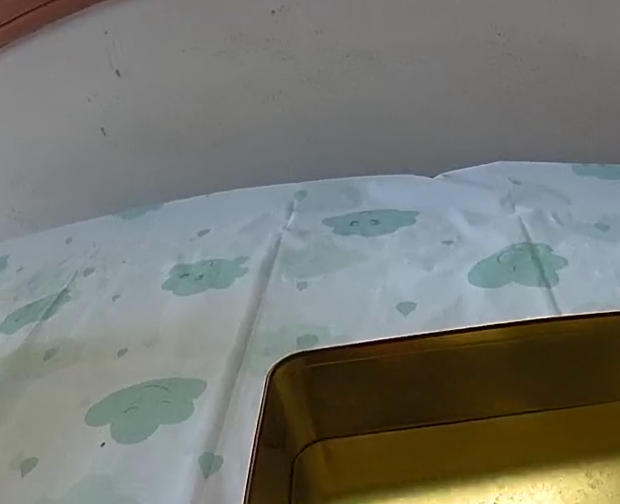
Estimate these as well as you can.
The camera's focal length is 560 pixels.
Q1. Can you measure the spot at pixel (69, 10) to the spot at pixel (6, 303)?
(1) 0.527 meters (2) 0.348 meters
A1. 2

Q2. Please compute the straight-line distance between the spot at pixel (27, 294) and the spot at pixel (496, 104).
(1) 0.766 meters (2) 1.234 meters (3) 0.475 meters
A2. 3

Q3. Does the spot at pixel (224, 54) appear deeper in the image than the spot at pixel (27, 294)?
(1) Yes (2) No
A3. 1

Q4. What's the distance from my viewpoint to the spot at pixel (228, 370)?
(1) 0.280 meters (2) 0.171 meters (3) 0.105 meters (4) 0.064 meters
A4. 1

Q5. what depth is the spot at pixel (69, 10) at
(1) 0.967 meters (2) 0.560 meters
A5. 2

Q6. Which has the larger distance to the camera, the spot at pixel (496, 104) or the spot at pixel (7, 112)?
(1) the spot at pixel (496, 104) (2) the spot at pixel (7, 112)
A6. 2

